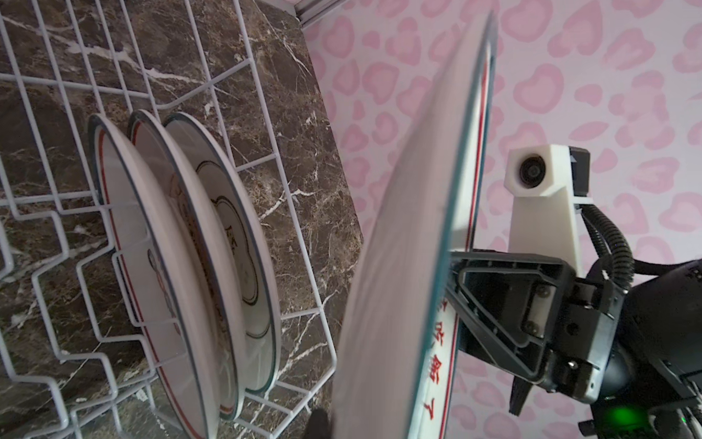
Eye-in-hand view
<question>Find the distance between the surface at (575, 269) and the camera.</question>
<answer>21.6 centimetres</answer>
<question>hey which is further back, the surface at (384, 52) or the surface at (570, 192)</question>
<answer>The surface at (384, 52)</answer>
<question>For this photo, is the surface at (32, 165) or the surface at (151, 48) closer to the camera?</question>
<answer>The surface at (32, 165)</answer>
<question>Depth estimate for the surface at (579, 182), please.</question>
<answer>23.9 centimetres</answer>
<question>distance from camera to the surface at (618, 435)?</question>
<answer>25.0 centimetres</answer>
<question>Work out how far the surface at (32, 165) is from the surface at (384, 52).</question>
<answer>58.8 centimetres</answer>
<question>I need the actual distance from the surface at (579, 182) to the surface at (151, 48), not the on-screen one.</question>
<answer>41.3 centimetres</answer>
